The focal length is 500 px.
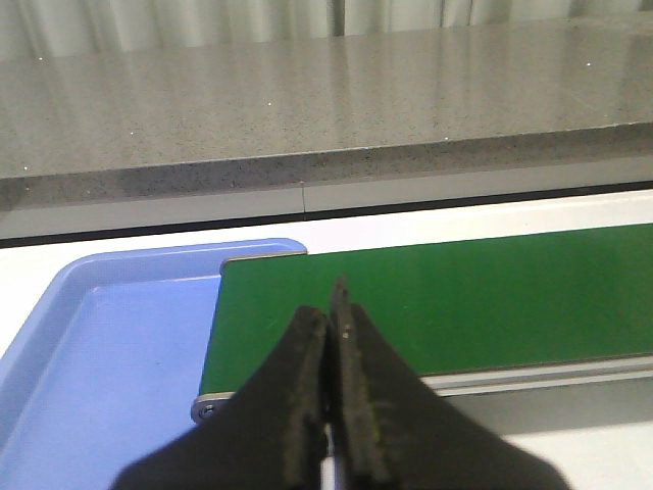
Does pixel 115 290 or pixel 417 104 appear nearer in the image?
pixel 115 290

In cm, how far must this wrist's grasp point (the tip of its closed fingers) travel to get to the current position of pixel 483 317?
28.4

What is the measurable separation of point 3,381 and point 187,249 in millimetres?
200

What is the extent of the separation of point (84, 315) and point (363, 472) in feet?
1.685

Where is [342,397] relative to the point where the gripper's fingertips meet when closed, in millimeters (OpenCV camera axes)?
(3, -3, -29)

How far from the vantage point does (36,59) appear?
1.071m

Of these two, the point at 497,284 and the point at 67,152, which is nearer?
the point at 497,284

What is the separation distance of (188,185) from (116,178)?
0.080 meters

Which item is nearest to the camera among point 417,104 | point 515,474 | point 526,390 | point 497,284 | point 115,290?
point 515,474

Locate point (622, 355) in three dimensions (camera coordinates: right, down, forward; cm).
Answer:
(19.5, 8.6, 33.5)

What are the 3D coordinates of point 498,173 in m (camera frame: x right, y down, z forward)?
(0.208, -0.063, 0.613)

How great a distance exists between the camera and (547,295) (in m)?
0.390

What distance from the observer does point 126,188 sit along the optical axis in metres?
0.594

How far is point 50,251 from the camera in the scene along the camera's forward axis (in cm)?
60.9

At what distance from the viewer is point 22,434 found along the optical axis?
0.385 m

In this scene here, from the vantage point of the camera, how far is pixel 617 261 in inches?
16.63

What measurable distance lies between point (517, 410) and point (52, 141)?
2.050 ft

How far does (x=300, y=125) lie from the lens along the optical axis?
66.2 cm

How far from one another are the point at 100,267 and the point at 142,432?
0.211 meters

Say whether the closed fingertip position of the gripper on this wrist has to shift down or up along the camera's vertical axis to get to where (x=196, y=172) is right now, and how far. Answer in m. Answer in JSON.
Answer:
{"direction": "up", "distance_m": 0.094}

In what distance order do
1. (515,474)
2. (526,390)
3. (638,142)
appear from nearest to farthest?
(515,474), (526,390), (638,142)

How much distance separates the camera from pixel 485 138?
58.6cm

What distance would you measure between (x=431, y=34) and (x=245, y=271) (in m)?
0.818

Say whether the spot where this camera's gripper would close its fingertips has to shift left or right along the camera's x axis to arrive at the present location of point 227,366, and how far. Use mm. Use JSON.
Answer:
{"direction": "left", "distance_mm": 69}

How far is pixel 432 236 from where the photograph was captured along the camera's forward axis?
1.929 ft

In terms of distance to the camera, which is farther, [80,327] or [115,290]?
[115,290]

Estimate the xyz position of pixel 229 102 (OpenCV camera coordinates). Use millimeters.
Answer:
(-148, -183, 758)
